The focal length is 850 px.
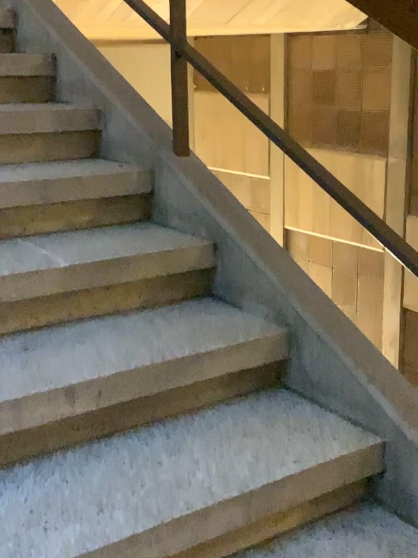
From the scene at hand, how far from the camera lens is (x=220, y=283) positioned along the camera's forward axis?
2.18 m

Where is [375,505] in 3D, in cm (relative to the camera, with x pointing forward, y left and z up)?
(179, -36, -48)

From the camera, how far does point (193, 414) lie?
188 cm

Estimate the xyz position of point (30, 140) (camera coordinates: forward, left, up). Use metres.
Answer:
(2.56, 0.53, 0.42)

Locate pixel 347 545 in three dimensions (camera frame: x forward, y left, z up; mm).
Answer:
(1653, -272, -521)

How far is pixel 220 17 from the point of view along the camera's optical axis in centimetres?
411

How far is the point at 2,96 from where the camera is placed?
277cm

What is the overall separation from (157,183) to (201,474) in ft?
3.26

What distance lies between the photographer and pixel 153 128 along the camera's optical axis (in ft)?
7.99

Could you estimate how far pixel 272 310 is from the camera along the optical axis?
202cm

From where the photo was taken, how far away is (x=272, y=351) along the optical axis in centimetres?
197

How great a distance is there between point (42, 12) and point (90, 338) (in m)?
1.51

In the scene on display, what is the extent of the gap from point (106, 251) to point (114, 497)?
2.42ft

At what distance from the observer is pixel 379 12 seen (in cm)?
162

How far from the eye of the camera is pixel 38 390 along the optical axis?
1.67m
